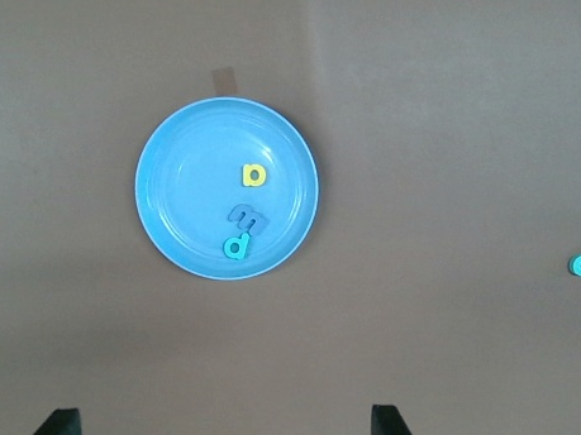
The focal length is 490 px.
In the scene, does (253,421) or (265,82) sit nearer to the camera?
(265,82)

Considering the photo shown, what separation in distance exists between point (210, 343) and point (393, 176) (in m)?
0.28

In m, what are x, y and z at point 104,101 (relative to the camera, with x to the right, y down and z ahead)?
(-0.204, -0.127, 0.529)

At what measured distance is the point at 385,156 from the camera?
559 mm

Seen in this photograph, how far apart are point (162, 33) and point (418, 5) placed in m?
0.28

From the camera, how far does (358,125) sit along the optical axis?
21.74 inches

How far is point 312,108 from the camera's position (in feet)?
1.79

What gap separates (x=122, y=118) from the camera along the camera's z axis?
1.746 ft

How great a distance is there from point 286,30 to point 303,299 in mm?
299

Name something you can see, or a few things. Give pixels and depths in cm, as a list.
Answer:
- blue plate (186,175): 53.8 cm

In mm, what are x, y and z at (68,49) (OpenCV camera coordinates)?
(-240, -182, 520)

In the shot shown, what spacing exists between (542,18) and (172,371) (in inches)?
22.63

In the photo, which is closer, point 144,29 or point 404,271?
point 144,29

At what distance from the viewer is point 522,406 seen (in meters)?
0.61

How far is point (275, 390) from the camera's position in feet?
1.91

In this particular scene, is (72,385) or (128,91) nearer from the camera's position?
(128,91)

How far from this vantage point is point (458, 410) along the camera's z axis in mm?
602

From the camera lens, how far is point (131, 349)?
0.56 meters
